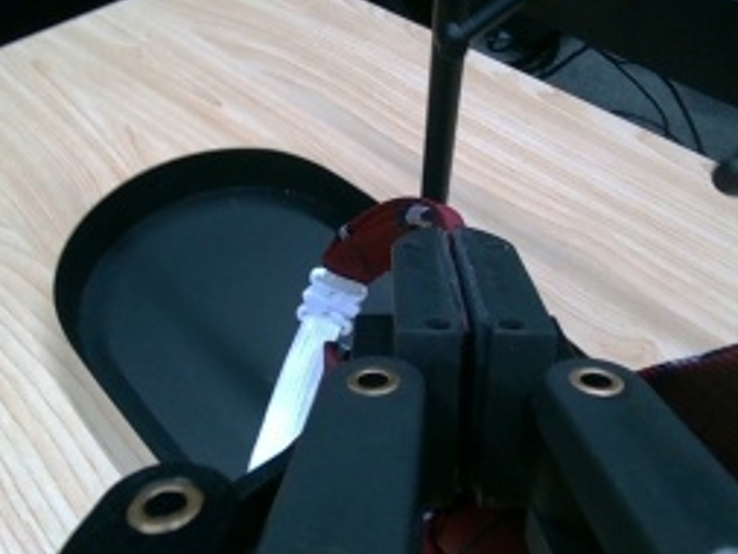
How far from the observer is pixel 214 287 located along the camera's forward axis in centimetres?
32.7

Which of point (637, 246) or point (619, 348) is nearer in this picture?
point (619, 348)

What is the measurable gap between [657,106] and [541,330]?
1.626m

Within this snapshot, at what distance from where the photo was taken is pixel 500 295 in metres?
0.086

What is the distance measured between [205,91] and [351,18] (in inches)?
5.65

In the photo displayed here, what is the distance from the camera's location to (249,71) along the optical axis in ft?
1.506

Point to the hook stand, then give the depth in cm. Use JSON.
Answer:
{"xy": [444, 100], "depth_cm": 22.1}

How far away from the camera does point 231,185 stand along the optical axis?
1.216 feet

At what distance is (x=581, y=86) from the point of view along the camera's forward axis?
1560 millimetres

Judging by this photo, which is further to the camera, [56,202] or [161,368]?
[56,202]

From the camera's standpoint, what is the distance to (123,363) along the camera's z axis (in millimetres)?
299

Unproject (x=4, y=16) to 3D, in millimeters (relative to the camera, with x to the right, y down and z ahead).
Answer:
(-431, -310, 756)

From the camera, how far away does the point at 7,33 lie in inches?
30.24

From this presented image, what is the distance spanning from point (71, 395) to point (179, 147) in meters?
0.176

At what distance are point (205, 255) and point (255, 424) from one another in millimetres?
105

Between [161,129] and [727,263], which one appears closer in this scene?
[727,263]

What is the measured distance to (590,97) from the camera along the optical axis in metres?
1.524

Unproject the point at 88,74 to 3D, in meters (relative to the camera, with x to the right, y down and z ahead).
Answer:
(-0.200, -0.145, 0.456)
